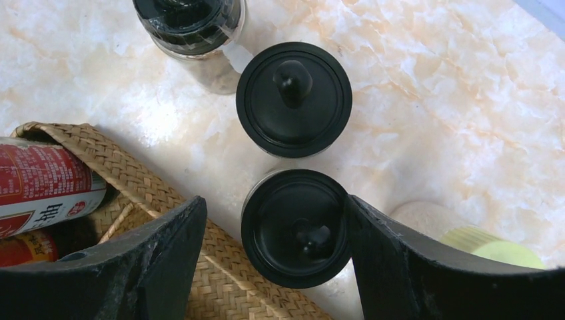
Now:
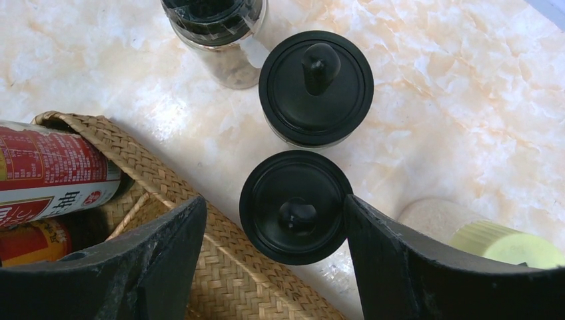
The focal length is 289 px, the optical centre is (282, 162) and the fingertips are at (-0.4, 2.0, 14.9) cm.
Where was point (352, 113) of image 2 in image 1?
[331, 124]
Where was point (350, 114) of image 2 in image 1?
[329, 125]
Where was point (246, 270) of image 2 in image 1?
[232, 278]
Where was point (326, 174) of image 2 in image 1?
[315, 185]
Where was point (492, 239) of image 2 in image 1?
[473, 246]
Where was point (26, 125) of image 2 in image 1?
[4, 138]
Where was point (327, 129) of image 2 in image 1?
[307, 142]
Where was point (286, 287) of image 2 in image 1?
[273, 294]
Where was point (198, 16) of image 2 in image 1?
[173, 26]
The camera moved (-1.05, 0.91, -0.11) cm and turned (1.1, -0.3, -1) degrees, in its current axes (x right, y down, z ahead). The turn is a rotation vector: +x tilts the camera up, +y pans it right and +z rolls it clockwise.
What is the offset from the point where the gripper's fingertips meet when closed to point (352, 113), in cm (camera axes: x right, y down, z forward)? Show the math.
Same point in image 1: (331, 124)
Lens distortion: small
Corrected for the turn = (331, 124) rotated by (-1.1, 0.3, 1) degrees = (333, 130)
Shift in x = 333 − 352 = -19 px
Pixels from centre = 333 − 282 = 51 px
Depth = (focal length × move right − pixels from centre × move ahead) / shift = (289 × (-1.05) − 51 × (-0.11)) / (-19) = (-303.45 − (-5.61)) / (-19) = -297.84 / (-19) = 15.7 cm
Right of the camera = (x − centre x) × depth / focal length = (352 − 282) × 15.7 / 289 = 3.8 cm
Down from the camera = (y − centre y) × depth / focal length = (113 − 162) × 15.7 / 289 = -2.7 cm
Offset = (right, down, depth) − fingertips = (3.8, -2.7, 15.7) − (-0.4, 2.0, 14.9) = (4.2, -4.7, 0.8) cm
Is that point where the fingertips would close? no
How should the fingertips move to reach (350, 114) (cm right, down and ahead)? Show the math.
Same point in image 1: (329, 125)
Lens distortion: small
Corrected for the turn = (329, 125) rotated by (-1.1, 0.3, 1) degrees = (331, 131)
Shift in x = 331 − 350 = -19 px
Pixels from centre = 331 − 282 = 49 px
Depth = (focal length × move right − pixels from centre × move ahead) / shift = (289 × (-1.05) − 49 × (-0.11)) / (-19) = (-303.45 − (-5.39)) / (-19) = -298.06 / (-19) = 15.7 cm
Right of the camera = (x − centre x) × depth / focal length = (350 − 282) × 15.7 / 289 = 3.7 cm
Down from the camera = (y − centre y) × depth / focal length = (114 − 162) × 15.7 / 289 = -2.6 cm
Offset = (right, down, depth) − fingertips = (3.7, -2.6, 15.7) − (-0.4, 2.0, 14.9) = (4.1, -4.6, 0.8) cm
Is that point where the fingertips would close? no
